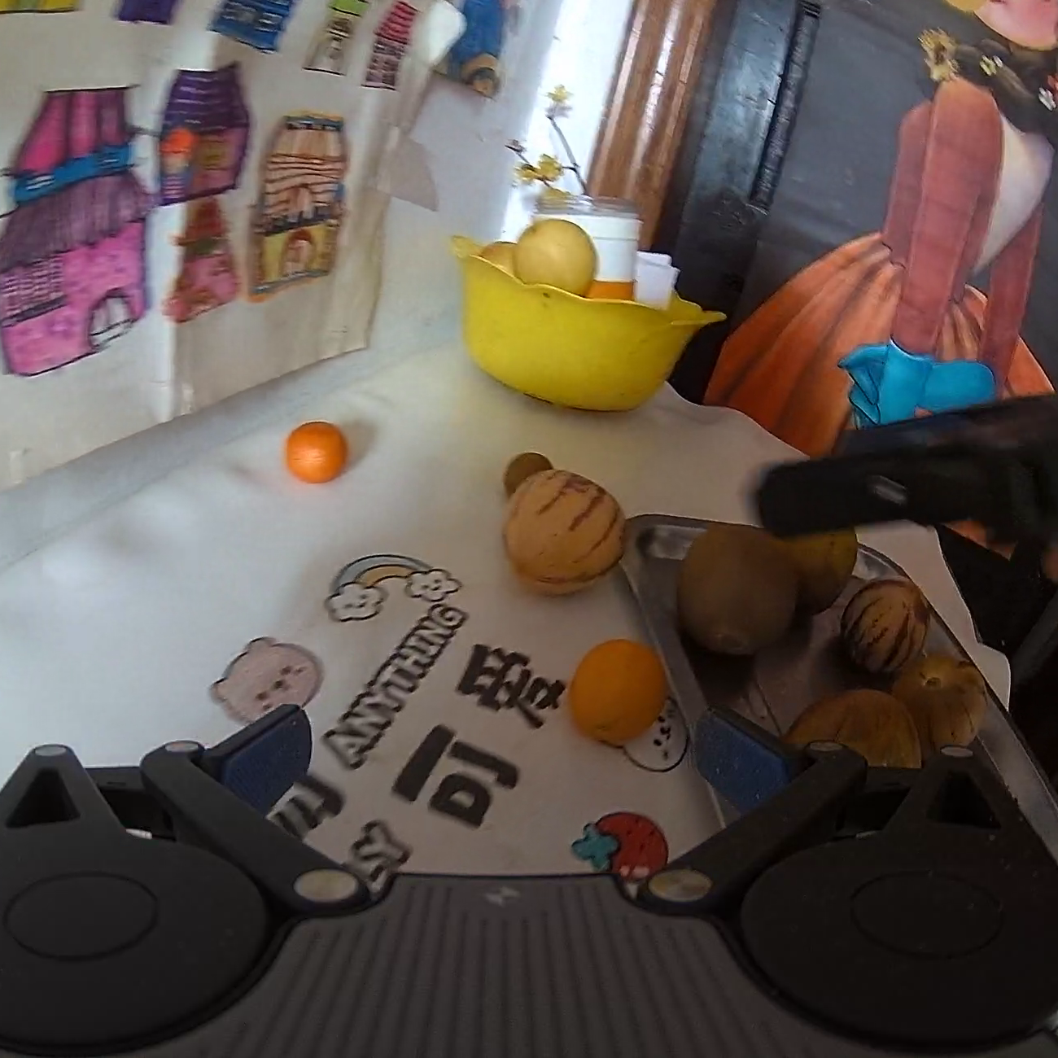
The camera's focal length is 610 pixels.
How wide must the gripper open to fit around the striped fruit @ (562, 534)?
49 millimetres

Which lies at the greater depth: the striped fruit @ (562, 534) or the smaller orange @ (617, 688)?
the striped fruit

Compare the metal tray with the small brown fruit @ (870, 721): which one is closer to the camera?
the small brown fruit

